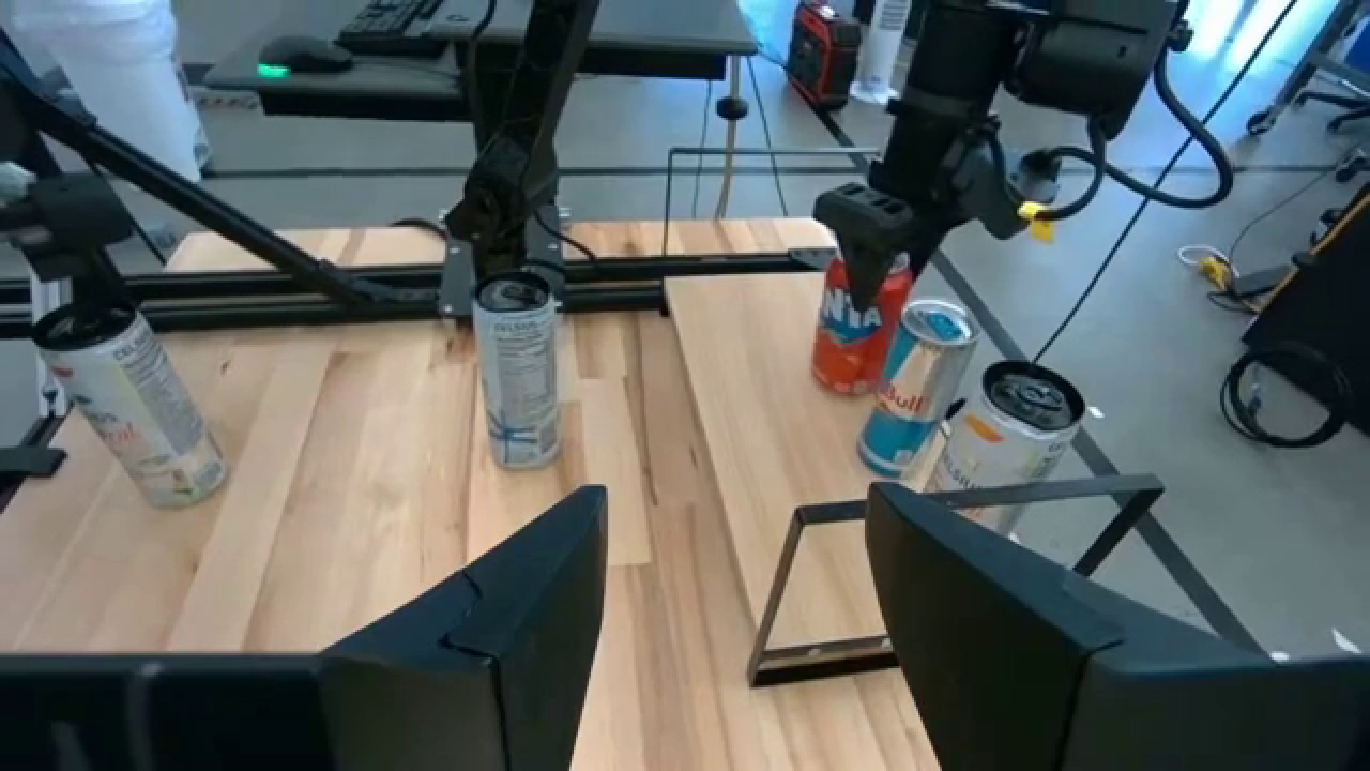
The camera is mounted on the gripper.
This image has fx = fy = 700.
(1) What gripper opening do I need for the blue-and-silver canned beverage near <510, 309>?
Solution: 5.2 cm
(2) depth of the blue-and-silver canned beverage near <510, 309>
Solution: 47.3 cm
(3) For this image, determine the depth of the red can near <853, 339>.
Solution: 54.6 cm
